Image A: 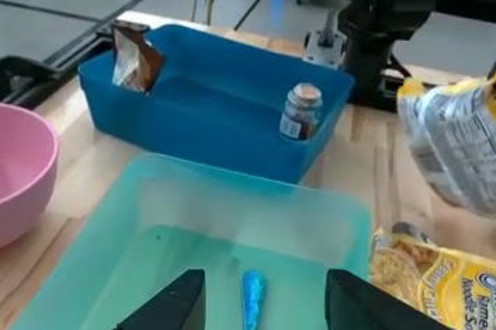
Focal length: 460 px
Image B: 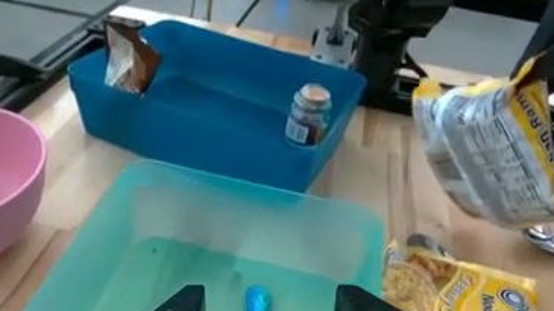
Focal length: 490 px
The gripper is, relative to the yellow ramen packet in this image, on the left.
